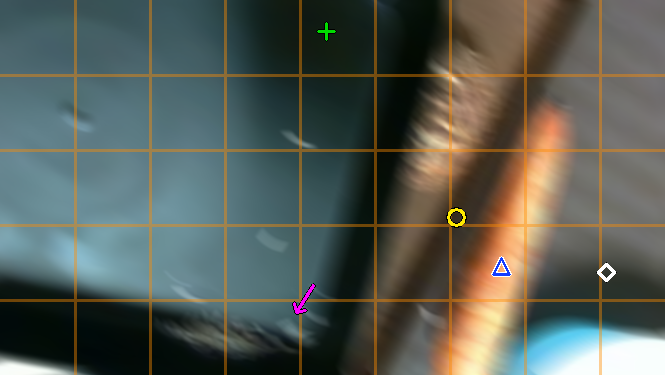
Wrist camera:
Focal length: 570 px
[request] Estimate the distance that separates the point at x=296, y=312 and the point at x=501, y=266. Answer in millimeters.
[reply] 95
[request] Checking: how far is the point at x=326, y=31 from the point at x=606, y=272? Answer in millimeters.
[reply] 182
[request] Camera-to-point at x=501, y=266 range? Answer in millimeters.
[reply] 259
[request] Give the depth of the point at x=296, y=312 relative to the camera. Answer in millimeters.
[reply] 264
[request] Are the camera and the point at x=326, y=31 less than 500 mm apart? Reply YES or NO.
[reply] YES
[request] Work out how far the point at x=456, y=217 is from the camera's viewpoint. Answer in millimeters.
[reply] 275
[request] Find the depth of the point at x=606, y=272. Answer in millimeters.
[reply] 292
